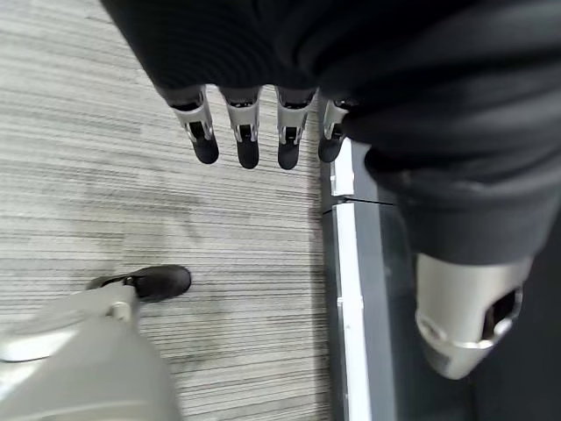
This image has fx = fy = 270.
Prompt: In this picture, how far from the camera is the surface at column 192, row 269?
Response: 23.7 inches

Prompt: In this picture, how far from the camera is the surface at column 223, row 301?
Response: 24.2 inches

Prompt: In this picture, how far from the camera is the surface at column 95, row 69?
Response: 23.2 inches

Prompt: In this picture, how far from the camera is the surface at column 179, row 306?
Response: 23.0 inches

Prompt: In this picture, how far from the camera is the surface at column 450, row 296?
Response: 2.3 inches

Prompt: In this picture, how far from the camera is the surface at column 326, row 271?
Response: 27.1 inches

